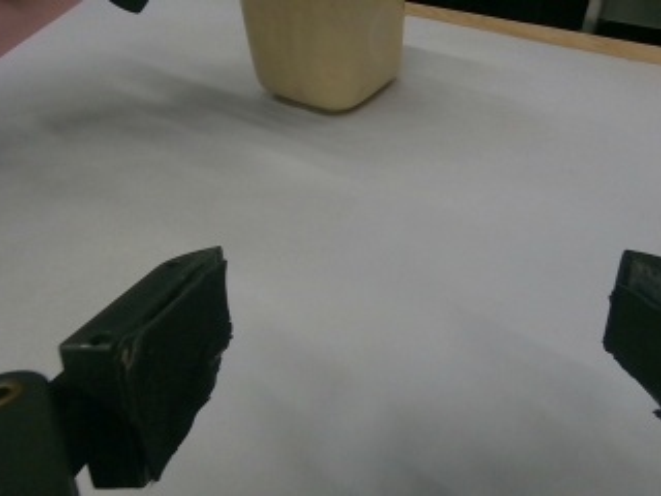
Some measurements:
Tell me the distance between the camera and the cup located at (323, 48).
25.7 centimetres
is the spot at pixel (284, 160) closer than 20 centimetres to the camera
nope
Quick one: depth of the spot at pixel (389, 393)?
15.4 centimetres
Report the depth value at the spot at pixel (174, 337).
7.3 centimetres
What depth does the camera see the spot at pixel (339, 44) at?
25.5 centimetres
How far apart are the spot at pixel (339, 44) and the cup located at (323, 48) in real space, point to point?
1.0 centimetres
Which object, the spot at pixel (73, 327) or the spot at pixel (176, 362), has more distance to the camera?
the spot at pixel (73, 327)
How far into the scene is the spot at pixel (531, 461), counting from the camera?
13.3 centimetres
